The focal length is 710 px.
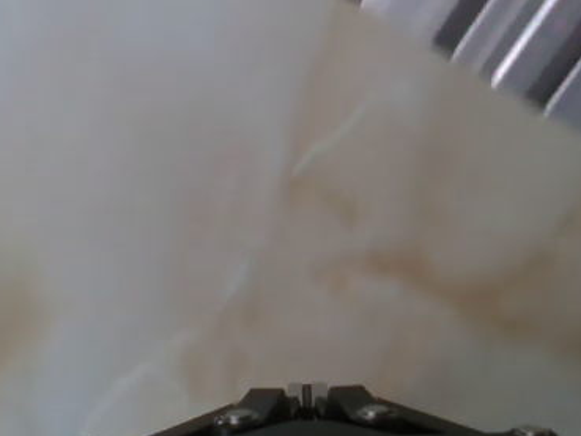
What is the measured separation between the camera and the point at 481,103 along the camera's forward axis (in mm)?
265

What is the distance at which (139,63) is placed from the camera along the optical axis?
0.929ft

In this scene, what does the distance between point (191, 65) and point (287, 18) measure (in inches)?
1.66

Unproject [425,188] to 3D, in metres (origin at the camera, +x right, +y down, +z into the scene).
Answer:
(0.053, -0.012, 0.276)

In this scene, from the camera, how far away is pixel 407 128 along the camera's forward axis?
0.272 meters

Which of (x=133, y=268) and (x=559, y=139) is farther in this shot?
(x=133, y=268)

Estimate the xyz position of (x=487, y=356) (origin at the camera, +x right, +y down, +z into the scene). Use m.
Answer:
(0.080, 0.056, 0.289)

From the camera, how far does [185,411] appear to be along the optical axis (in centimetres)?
31.7

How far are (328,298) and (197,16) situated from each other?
0.124 metres

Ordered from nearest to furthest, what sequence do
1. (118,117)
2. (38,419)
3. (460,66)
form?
(460,66) < (118,117) < (38,419)

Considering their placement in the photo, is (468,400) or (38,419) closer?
(468,400)

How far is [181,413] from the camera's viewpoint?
1.041 ft

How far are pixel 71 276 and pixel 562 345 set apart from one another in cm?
20.6

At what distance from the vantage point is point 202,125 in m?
0.285

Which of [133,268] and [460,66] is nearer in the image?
[460,66]

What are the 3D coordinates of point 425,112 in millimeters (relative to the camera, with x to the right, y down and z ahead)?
(52, -40, 269)

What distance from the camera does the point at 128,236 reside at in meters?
0.302

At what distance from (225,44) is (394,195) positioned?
0.088 m

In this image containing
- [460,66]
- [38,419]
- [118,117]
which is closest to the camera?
[460,66]

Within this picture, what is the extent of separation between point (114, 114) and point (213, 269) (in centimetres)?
7.5

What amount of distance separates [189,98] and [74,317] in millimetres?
110

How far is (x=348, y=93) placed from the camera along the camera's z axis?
0.272 meters

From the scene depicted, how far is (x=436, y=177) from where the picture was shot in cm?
27.5
